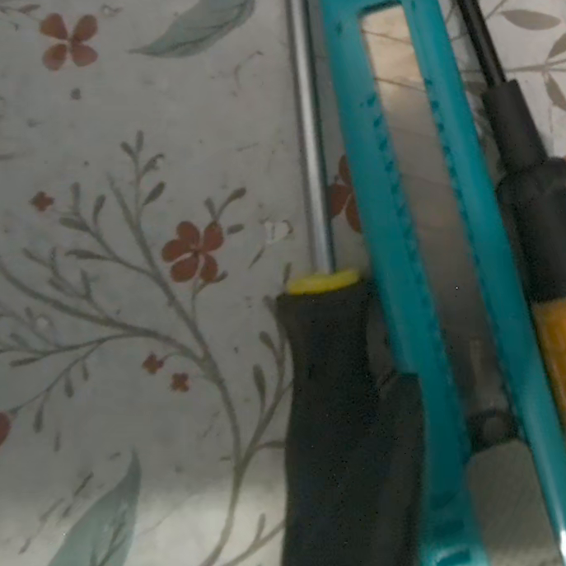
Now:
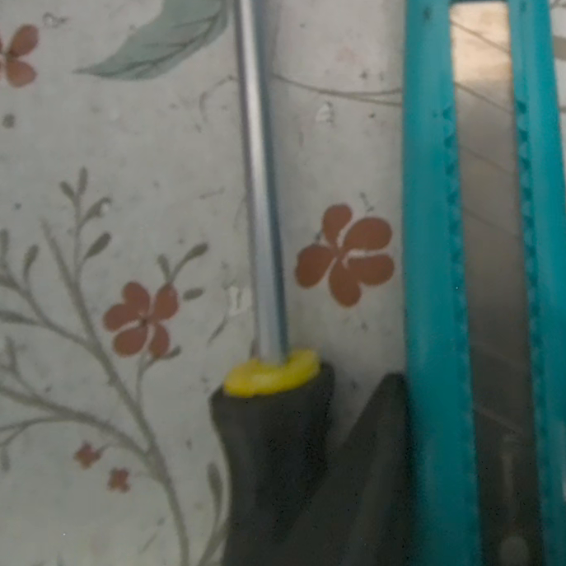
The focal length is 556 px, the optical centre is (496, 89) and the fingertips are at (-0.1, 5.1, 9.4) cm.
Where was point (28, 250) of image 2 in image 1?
[96, 199]
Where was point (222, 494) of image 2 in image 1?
[267, 386]
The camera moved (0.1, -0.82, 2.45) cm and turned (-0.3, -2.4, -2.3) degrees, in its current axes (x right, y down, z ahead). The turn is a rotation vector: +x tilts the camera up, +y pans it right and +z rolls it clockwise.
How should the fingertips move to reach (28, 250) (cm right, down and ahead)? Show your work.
Same point in image 1: (96, 199)
Lens distortion: small
With the camera's turn undone = (96, 199) rotated by (0.3, 2.4, 2.3) degrees = (127, 178)
Parallax in x = 127 - 28 = 99 px
Pixels from centre = 127 - 496 = -369 px
Depth = (focal length × move right - pixels from centre × move ahead) / parallax = (556 × 0.1 - (-369) × 2.45) / 99 = (55.6 - (-904.05)) / 99 = 959.65 / 99 = 9.7 cm
Right of the camera ≈ -8.2 cm
Down from the camera ≈ 2.6 cm
Offset = (right, down, depth) - fingertips = (-8.2, 2.6, 9.7) - (-0.1, 5.1, 9.4) = (-8.1, -2.5, 0.3) cm
Between the fingers? no
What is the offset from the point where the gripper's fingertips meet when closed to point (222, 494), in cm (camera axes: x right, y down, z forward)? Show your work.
Same point in image 1: (267, 386)
Lens distortion: small
With the camera's turn undone = (267, 386) rotated by (0.3, 2.4, 2.3) degrees = (283, 369)
Parallax in y = 369 - 494 = -125 px
Pixels from centre = 369 - 89 = 280 px
Depth = (focal length × move down - pixels from centre × move ahead) / parallax = (556 × (-0.82) - 280 × 2.45) / (-125) = (-455.92 - 686) / (-125) = -1141.92 / (-125) = 9.1 cm
Right of the camera ≈ -4.5 cm
Down from the camera ≈ 6.2 cm
Offset = (right, down, depth) - fingertips = (-4.5, 6.2, 9.1) - (-0.1, 5.1, 9.4) = (-4.4, 1.1, -0.3) cm
Between the fingers? maybe
